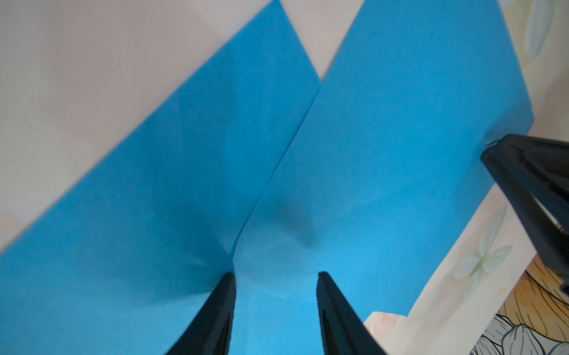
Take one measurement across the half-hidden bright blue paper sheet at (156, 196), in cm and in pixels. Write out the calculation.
Actual size ~ 6.3 cm
Edge pixels: (113, 150), (226, 270)
Size in the image = sqrt((226 - 113)**2 + (270 - 150)**2) = 165 px
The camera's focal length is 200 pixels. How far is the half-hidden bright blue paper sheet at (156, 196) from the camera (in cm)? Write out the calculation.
Distance = focal length * actual size / size in the image = 200 * 6.3 / 165 = 7.6 cm
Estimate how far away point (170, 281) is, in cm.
8.4
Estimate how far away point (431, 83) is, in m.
0.102
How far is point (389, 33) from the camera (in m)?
0.086
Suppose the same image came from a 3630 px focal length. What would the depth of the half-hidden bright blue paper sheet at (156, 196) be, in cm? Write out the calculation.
Distance = focal length * actual size / size in the image = 3630 * 6.3 / 165 = 138.6 cm
